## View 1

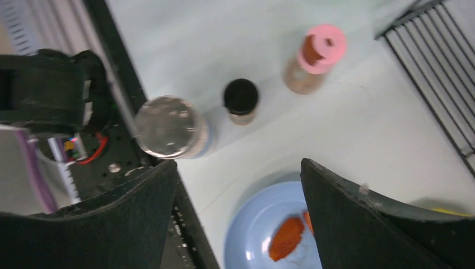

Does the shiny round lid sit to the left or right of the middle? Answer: left
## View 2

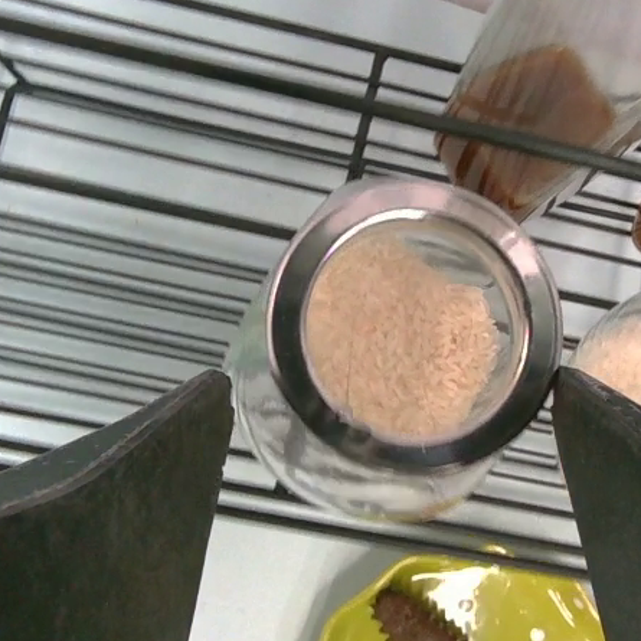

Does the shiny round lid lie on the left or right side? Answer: right
